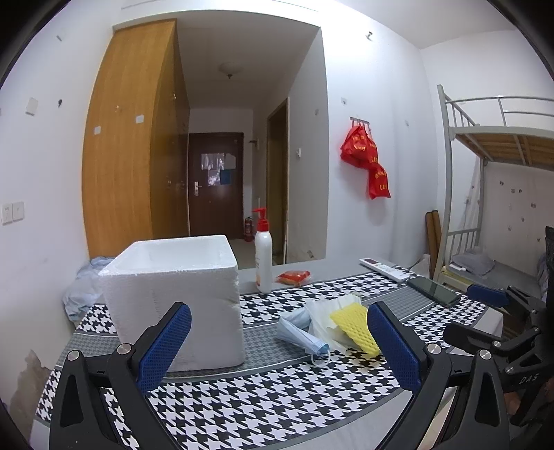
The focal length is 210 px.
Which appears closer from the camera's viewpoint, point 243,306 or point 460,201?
point 243,306

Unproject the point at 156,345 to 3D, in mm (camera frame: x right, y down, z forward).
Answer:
(-51, 44, 71)

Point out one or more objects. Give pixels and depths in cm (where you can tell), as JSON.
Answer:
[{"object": "white foam box", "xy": [177, 294], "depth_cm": 22.1}, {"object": "yellow sleeve", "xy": [353, 327], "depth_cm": 30.2}, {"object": "bunk bed", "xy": [482, 131]}, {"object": "mask", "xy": [300, 336], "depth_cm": 29.0}]

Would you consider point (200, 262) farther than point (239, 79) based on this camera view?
No

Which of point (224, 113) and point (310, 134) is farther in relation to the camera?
point (224, 113)

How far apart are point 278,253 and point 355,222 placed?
162.6 centimetres

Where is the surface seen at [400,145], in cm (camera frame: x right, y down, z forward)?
(116.5, -91.0, 165.3)

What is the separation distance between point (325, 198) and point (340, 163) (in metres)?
0.293

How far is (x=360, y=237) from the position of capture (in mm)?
1705

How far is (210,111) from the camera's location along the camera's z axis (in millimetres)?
3341

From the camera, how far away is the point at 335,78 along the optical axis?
1.311 metres

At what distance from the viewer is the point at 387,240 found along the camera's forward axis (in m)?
1.829

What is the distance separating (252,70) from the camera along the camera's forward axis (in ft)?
6.786

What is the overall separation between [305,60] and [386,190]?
1487 millimetres

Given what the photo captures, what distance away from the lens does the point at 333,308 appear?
38.3 cm

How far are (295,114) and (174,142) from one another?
138.5cm

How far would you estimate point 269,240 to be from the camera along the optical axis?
1.589 ft

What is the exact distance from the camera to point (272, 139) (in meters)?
2.741
